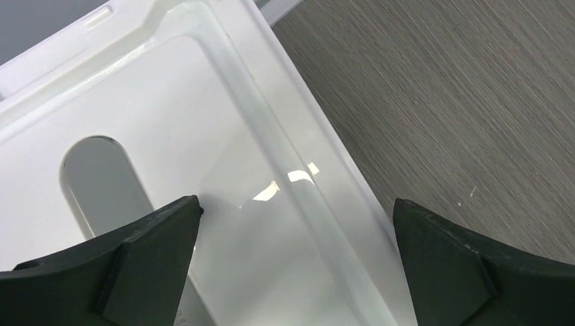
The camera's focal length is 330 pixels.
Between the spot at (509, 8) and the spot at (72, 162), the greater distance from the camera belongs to the spot at (509, 8).
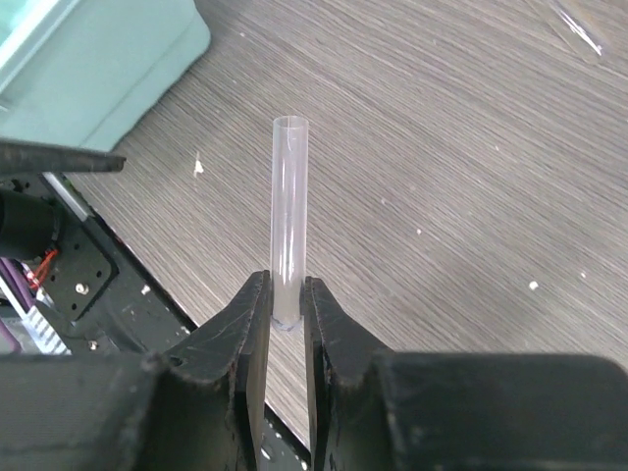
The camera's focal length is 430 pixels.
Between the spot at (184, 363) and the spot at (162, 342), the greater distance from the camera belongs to the spot at (162, 342).
